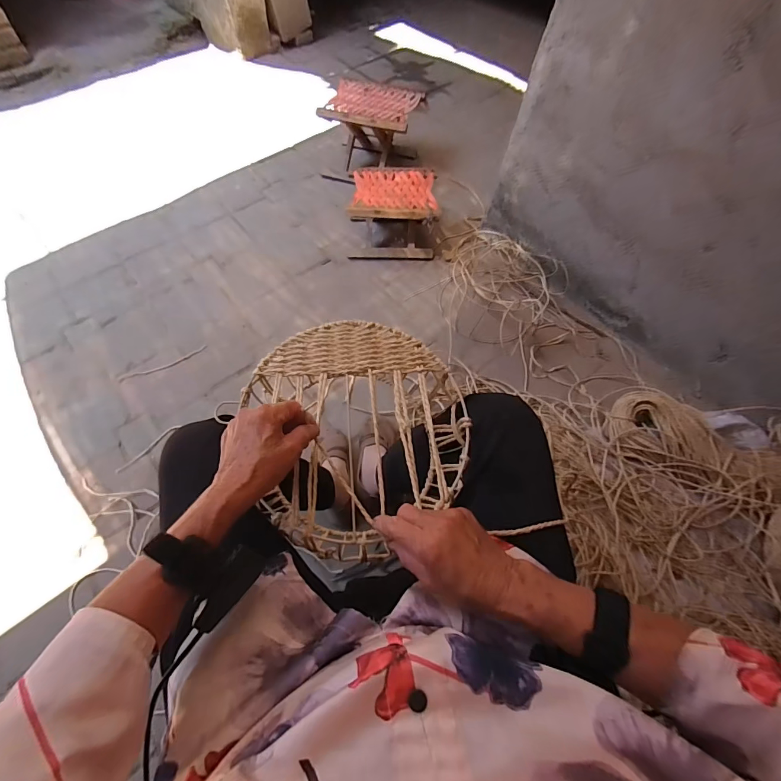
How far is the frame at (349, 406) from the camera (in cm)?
47.4
